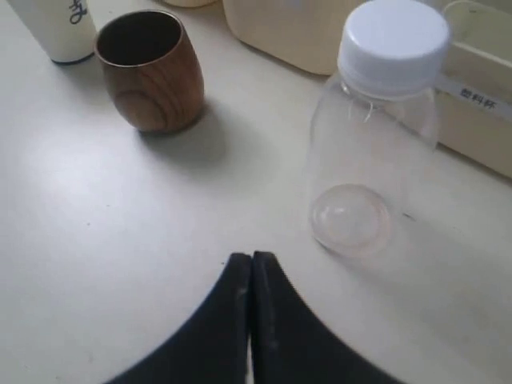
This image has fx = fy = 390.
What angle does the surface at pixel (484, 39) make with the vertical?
5 degrees
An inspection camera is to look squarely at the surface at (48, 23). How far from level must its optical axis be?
9 degrees
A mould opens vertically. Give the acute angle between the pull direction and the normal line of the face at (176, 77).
83 degrees
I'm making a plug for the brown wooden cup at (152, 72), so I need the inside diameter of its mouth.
6.3 centimetres
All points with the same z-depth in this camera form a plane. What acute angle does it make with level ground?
33 degrees
